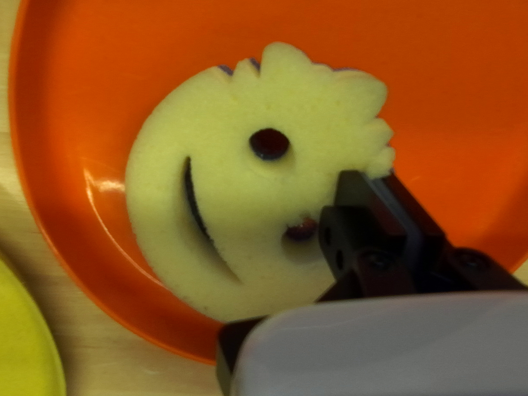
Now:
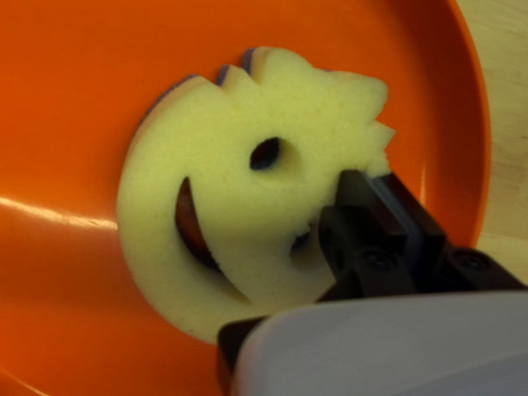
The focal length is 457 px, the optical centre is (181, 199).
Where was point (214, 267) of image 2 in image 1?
moved
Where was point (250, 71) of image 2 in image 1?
moved
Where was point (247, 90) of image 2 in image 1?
moved
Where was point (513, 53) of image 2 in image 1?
out of view
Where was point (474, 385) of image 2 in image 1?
on the gripper
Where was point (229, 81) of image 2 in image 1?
moved
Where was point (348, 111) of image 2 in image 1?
moved
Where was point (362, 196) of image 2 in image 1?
on the gripper
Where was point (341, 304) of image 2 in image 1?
on the gripper
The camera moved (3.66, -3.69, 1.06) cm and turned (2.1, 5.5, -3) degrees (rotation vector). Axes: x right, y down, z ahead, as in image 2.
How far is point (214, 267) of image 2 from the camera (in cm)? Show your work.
Match in image 1: it moved, so can't triangulate
Depth by eye ≈ 17.5 cm
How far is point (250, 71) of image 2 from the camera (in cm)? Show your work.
Match in image 1: it moved, so can't triangulate
Depth by eye ≈ 15.3 cm
